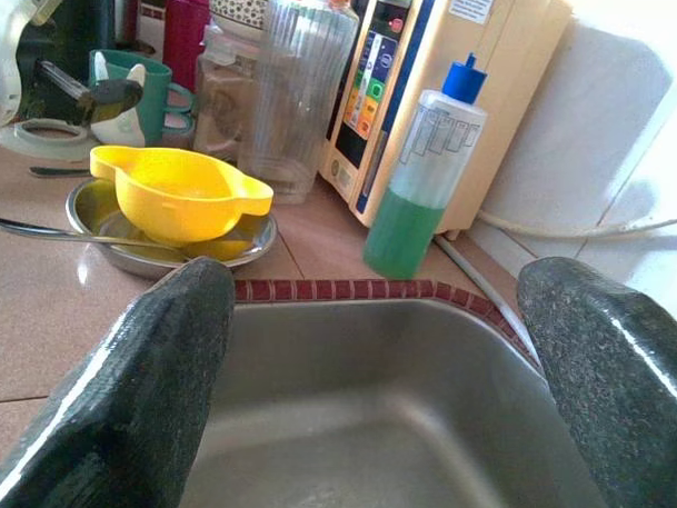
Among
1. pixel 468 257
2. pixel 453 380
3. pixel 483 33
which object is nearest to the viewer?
pixel 483 33

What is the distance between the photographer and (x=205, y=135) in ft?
1.706

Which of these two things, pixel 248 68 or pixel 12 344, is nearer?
pixel 12 344

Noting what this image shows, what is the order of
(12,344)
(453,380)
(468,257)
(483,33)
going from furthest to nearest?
(468,257) > (453,380) > (483,33) > (12,344)

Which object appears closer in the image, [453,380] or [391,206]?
[391,206]

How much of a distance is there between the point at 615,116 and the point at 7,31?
49.8cm

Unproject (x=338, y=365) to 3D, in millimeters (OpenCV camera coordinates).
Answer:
(0, 110, 447)

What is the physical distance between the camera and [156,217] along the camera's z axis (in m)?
0.335

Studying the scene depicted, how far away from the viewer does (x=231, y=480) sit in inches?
15.38

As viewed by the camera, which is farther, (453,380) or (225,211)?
(453,380)

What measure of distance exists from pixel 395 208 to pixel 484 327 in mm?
147

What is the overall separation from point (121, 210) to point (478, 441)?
0.392 meters

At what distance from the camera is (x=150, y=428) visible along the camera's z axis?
0.061 m

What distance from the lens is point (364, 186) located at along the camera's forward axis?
0.470 m

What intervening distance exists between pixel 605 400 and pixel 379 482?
1.342 feet

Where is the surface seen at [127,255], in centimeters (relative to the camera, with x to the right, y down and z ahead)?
(-14.6, 0.1, 30.8)

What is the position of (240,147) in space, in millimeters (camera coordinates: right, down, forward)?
(-113, -123, 514)

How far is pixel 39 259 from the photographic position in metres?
0.317

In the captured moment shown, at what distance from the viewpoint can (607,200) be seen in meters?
0.428

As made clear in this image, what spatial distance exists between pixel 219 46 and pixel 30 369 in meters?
0.381

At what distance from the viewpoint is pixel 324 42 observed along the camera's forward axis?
0.428 metres

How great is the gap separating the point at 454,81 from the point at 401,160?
0.077 metres

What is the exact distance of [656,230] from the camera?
0.389m
